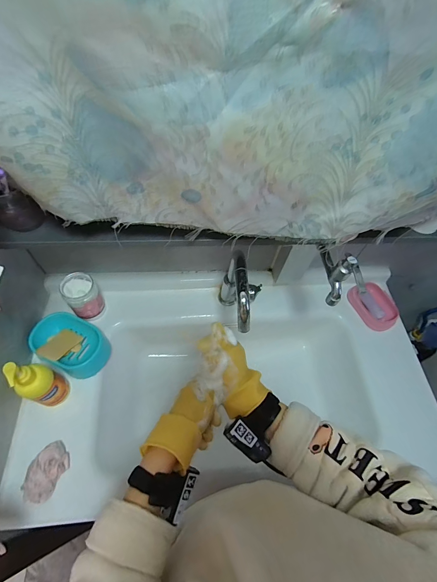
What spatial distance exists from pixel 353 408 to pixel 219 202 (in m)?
0.649

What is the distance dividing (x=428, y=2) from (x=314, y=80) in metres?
0.100

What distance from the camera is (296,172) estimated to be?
0.359 m

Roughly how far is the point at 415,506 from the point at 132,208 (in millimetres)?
484

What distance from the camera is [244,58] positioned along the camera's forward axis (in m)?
0.257

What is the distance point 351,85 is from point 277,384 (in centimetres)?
73.7

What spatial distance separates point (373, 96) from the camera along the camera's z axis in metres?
0.304

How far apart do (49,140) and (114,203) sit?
3.97 inches

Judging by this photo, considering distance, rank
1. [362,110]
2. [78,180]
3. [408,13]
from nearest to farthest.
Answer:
[408,13] → [362,110] → [78,180]

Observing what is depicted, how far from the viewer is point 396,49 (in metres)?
0.272

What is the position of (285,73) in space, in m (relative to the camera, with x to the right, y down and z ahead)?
(0.063, -0.203, 0.273)

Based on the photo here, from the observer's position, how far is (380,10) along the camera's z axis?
247mm

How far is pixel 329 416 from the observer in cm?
78.1

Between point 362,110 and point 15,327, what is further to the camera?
point 15,327

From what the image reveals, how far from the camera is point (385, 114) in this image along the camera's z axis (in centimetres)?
32.1

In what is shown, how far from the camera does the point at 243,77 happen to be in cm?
26.9

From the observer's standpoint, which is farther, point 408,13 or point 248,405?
point 248,405

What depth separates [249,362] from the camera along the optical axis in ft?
2.862

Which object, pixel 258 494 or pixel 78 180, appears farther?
pixel 258 494

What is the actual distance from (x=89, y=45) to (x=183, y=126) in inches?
3.73

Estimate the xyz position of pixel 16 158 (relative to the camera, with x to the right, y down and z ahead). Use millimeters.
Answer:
(-211, -138, 305)

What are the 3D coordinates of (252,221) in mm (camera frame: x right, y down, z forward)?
(49, -99, 417)

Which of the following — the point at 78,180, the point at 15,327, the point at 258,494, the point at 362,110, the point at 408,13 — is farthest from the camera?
the point at 15,327
